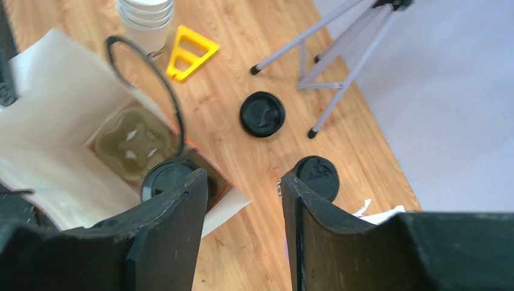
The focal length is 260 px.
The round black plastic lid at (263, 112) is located forty-one centimetres from the end effector's fingertips.
